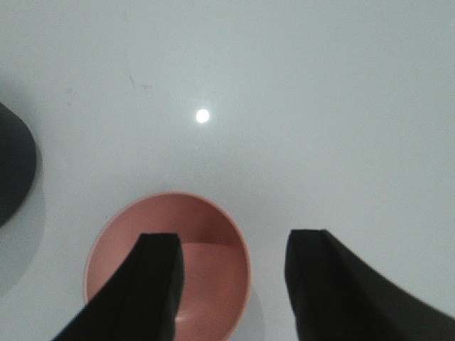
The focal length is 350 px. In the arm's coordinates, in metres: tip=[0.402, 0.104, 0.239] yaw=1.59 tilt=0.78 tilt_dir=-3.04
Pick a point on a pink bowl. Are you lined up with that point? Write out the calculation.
Pink bowl: pixel (215, 253)
Going straight down, the gripper lands at: (255, 297)
Gap right in the image: about -0.032 m
Gap up in the image: about 0.035 m
Image right, in the arm's axes = (cos(yaw), sin(yaw)) = (cos(1.59), sin(1.59)) = (-0.019, 1.000)
Image up, in the arm's axes = (-sin(yaw), cos(yaw)) = (-1.000, -0.019)
Move = gap right * image right + gap up * image up = -0.032 * (-0.019, 1.000) + 0.035 * (-1.000, -0.019) = (-0.034, -0.033) m
Goal = tip + move = (0.402, 0.104) + (-0.034, -0.033) = (0.368, 0.071) m
Length of the move = sqrt((-0.034)^2 + (-0.033)^2) = 0.047 m
Lined up (within 0.02 m)? 0.047 >= 0.02, so no
